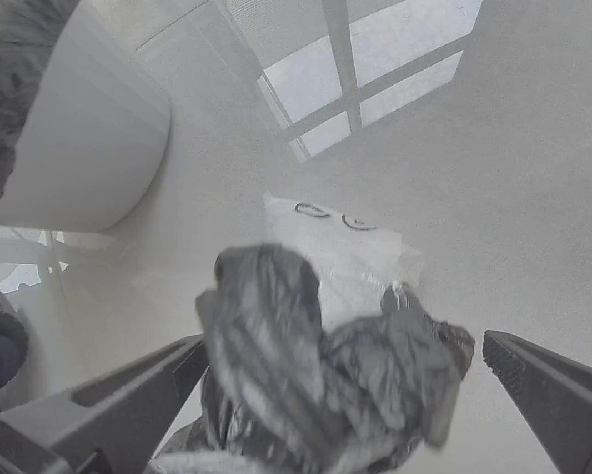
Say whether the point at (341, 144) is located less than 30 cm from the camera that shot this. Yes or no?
yes
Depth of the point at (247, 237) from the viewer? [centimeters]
22.6 cm
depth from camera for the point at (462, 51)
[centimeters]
18.5 cm
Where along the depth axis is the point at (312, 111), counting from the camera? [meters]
0.217 m
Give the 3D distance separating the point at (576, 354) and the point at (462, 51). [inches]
10.5 in
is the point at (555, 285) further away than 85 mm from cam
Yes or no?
yes
